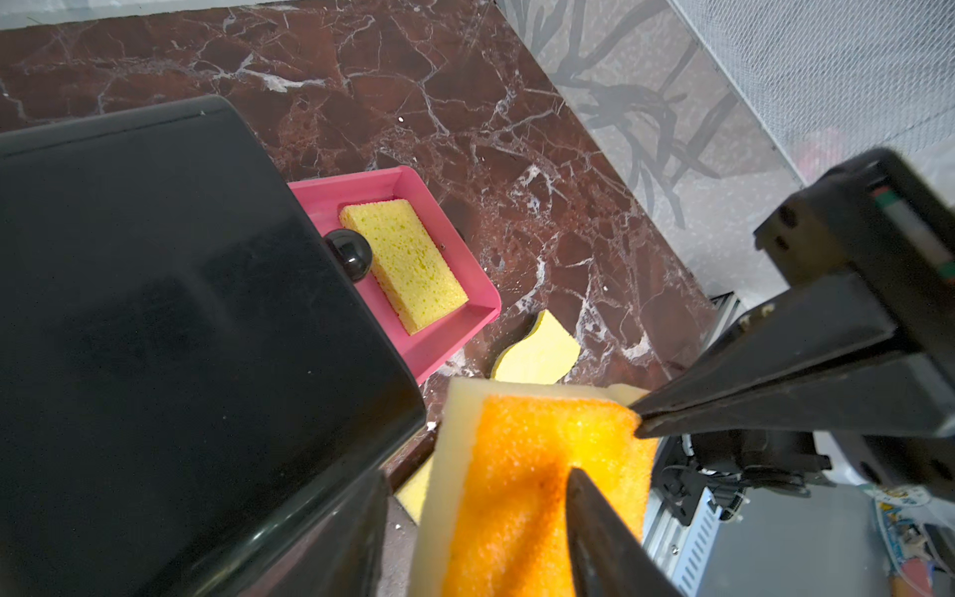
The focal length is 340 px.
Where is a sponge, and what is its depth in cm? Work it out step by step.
Pixel: (416, 278)
Endpoints: (370, 203), (439, 318)
Apparent size = √((439 - 370)² + (318 - 203)²) = 134 px
Physical size ≈ 12.1 cm
Depth = focal length × physical size / apparent size = 340 × 12.1 / 134 = 30.7 cm
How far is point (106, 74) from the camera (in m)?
0.307
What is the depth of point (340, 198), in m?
0.300
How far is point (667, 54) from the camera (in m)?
0.536
